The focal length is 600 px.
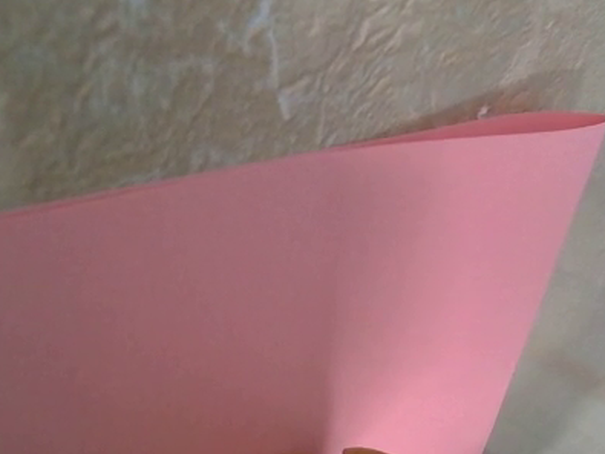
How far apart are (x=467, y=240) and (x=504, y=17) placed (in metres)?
0.033

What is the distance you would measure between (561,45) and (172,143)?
0.070 metres

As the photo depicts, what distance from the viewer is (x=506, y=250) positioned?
0.104 m

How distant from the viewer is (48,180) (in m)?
0.047

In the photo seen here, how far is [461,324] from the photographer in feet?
0.343

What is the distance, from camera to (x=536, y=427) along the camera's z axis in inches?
7.24

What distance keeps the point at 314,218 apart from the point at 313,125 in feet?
0.035

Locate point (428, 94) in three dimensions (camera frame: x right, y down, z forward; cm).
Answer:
(1.6, -1.7, 7.6)

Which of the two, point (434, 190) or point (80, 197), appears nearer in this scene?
point (80, 197)

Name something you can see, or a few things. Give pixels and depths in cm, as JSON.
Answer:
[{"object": "sheet", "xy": [276, 292], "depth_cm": 7.0}]

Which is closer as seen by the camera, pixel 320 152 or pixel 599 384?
pixel 320 152

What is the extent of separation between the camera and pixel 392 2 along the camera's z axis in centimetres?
6.5

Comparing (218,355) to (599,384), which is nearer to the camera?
(218,355)

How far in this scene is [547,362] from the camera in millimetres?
162

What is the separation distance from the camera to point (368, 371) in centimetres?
9.0

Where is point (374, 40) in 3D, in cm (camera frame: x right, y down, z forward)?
(0.8, -2.0, 6.6)

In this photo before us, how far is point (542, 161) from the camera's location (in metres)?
0.099
